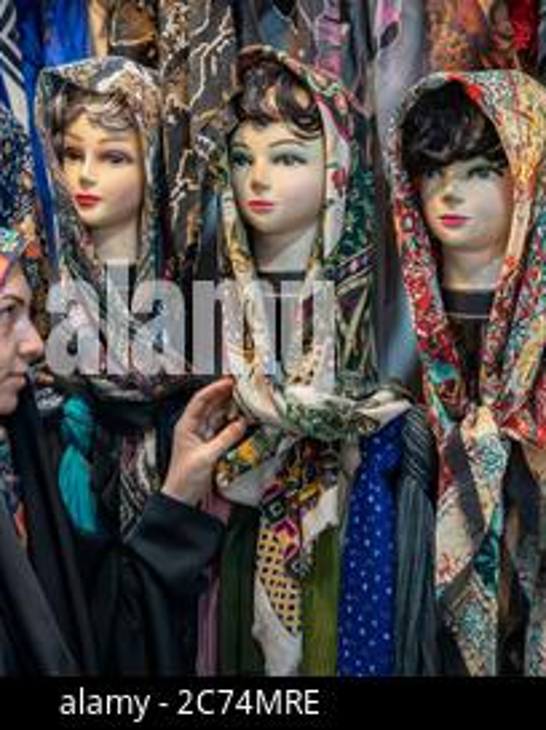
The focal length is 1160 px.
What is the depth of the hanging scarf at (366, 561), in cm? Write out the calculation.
Endpoints: (376, 431), (365, 676)
Physical span ≈ 37.3 cm
Span in the image = √((376 − 365)² + (676 − 431)²) = 245 px
Distance = focal length × physical span ÷ span in the image = 1160 × 37.3 ÷ 245 = 176.6 cm
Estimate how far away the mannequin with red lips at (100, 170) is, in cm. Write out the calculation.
Endpoints: (99, 95), (118, 264)
Physical span ≈ 26.6 cm
Span in the image = √((118 − 99)² + (264 − 95)²) = 170 px
Distance = focal length × physical span ÷ span in the image = 1160 × 26.6 ÷ 170 = 181.5 cm
